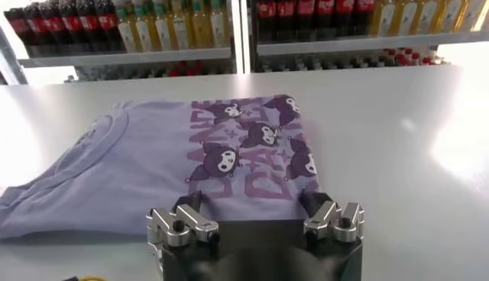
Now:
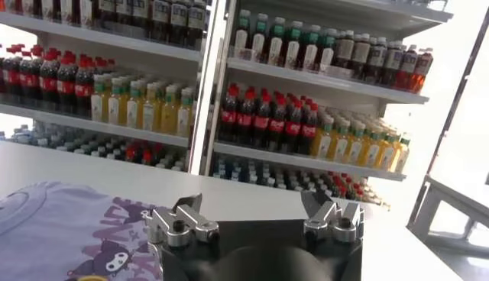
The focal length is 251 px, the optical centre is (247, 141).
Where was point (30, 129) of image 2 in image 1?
[76, 78]
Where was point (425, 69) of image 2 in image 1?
out of view
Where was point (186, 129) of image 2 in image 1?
[224, 38]
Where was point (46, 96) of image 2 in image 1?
[76, 37]
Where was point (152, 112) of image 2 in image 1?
[184, 27]
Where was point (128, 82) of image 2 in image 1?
[149, 0]
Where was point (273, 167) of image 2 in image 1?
[324, 60]
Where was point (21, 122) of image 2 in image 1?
[65, 73]
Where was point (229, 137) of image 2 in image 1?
[272, 34]
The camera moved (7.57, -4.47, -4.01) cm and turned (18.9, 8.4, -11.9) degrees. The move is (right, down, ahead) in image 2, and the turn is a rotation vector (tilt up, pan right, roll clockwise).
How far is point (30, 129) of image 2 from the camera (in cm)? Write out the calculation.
Same point in image 1: (76, 78)
Lens distortion: small
Corrected for the turn = (76, 78) rotated by (-18.9, -8.4, 11.9) degrees = (37, 120)
Parallax in y = 120 - 129 = -9 px, too small to triangulate
Estimated depth ~ 123.9 cm
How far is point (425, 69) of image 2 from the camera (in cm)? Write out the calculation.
Same point in image 1: out of view, so can't triangulate
Estimated depth ~ 107.5 cm
